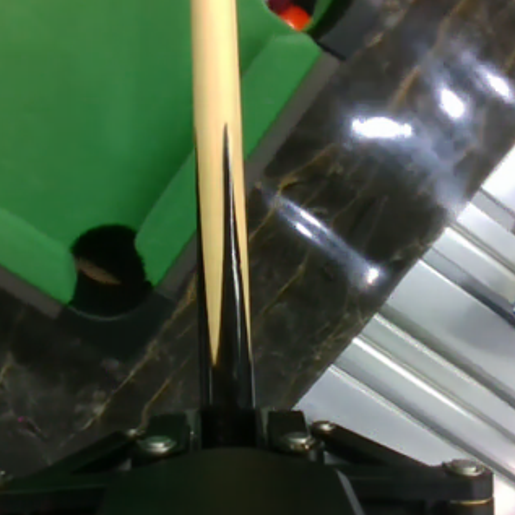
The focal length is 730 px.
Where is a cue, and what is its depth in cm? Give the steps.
Pixel: (226, 359)
Opposite edges: (196, 173), (242, 171)
Size in pixels = √((242 - 196)² + (173 - 171)²) = 46 px
Physical size ≈ 1.0 cm
Distance = focal length · physical size / size in pixels = 730 · 1.0 / 46 = 15.9 cm
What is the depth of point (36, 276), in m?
0.30
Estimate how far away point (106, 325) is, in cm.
31.2
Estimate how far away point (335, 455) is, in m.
0.14
